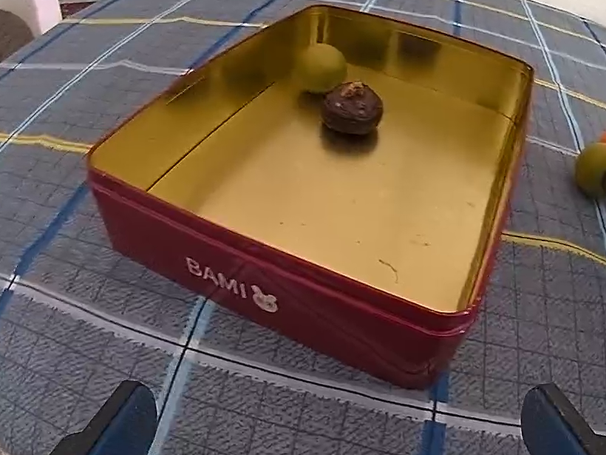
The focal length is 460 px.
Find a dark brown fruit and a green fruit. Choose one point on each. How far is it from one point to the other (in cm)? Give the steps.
Dark brown fruit: at (353, 109), depth ≈ 26.8 cm
Green fruit: at (599, 155), depth ≈ 24.9 cm
Gap across the image ≈ 15.9 cm
Depth gap = 26.8 − 24.9 = 1.9 cm
Distance = √(gap across the image² + depth gap²) = √(15.9² + 1.9²) = 16.0 cm
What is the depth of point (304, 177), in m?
0.252
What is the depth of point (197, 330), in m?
0.185
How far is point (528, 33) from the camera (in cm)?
46.9
